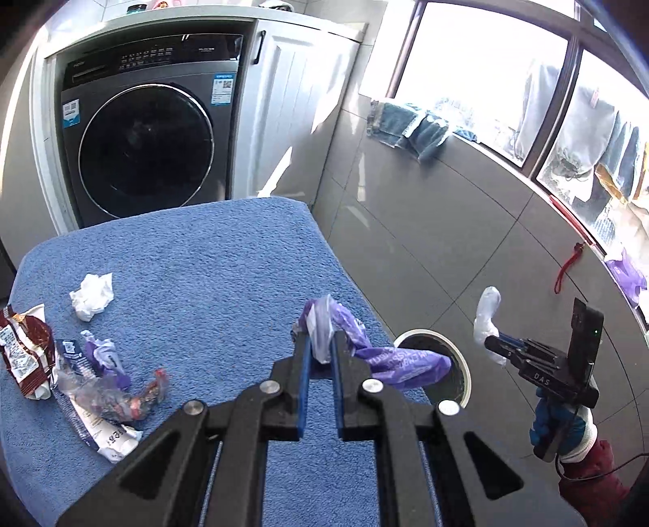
1. How far is the grey tiled floor at pixel [466, 243] from me, looking through this camera (millimetres)? A rough figure will do.
576 millimeters
2. Looking at this photo, would you say the white cabinet door at pixel [296, 101] is nearer to the camera than the dark grey front-loading washing machine at pixel [142, 134]? True or false?
false
3. How far is the surface at [215, 301] located from the blue terry towel at pixel [211, 260] (millimetres)? A rough figure will do.
72 millimeters
